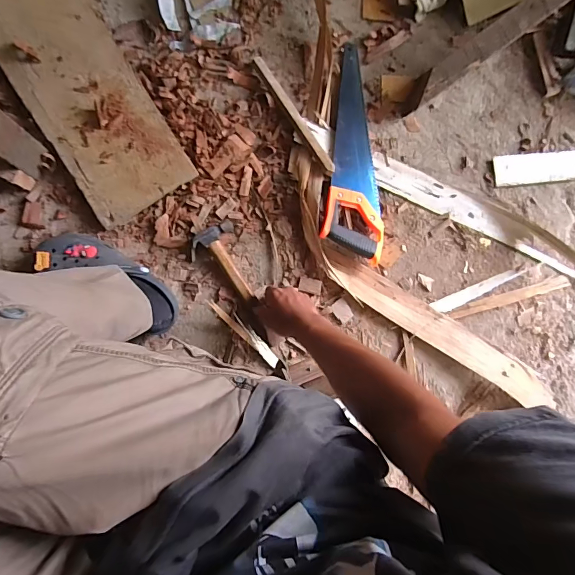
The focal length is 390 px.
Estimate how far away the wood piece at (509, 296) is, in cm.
80.1
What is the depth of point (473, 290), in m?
0.775
